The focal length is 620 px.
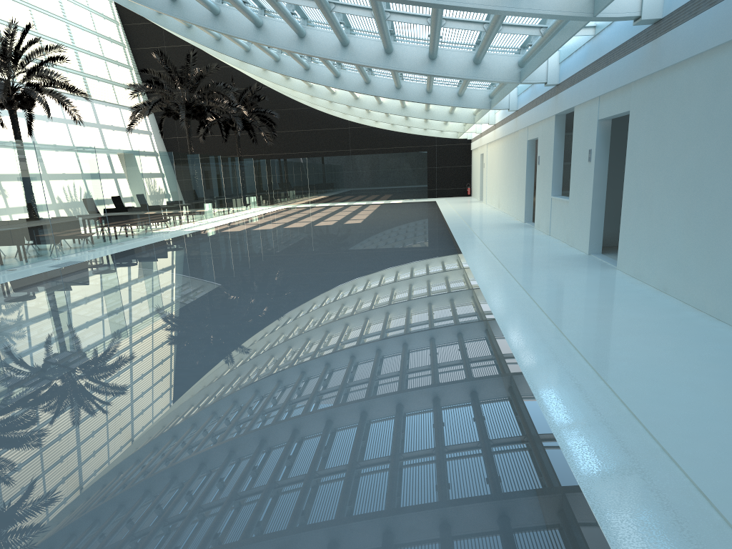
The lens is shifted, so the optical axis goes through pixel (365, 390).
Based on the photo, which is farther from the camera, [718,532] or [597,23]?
[597,23]

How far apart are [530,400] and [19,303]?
27.2 ft

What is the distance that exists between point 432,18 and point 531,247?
4697 millimetres

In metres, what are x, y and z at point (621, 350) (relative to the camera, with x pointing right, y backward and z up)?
(2.25, -5.49, 0.35)

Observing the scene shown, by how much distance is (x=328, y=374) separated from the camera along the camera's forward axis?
5386 millimetres

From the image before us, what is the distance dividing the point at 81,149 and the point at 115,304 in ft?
31.9

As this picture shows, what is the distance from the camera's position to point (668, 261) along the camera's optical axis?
25.1 ft

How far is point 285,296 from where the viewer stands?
9034 millimetres

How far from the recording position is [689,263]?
23.1ft

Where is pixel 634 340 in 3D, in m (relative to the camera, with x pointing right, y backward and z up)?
(2.49, -5.78, 0.46)

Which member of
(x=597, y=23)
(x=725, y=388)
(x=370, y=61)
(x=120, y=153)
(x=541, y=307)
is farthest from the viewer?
(x=120, y=153)

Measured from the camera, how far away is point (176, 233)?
2113cm

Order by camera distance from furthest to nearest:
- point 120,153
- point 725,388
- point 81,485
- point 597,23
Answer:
1. point 120,153
2. point 597,23
3. point 725,388
4. point 81,485

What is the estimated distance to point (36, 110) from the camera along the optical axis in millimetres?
25861

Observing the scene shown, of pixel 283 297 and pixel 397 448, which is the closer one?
pixel 397 448

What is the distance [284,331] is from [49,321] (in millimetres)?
3420

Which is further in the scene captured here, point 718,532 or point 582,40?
point 582,40

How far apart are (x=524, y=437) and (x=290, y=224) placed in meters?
20.2

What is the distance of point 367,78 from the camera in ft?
60.5

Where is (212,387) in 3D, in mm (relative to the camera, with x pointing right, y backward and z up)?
(-1279, -5197, 28)

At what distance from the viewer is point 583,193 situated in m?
11.6

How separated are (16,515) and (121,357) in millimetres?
3169

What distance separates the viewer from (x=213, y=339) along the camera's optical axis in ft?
22.2
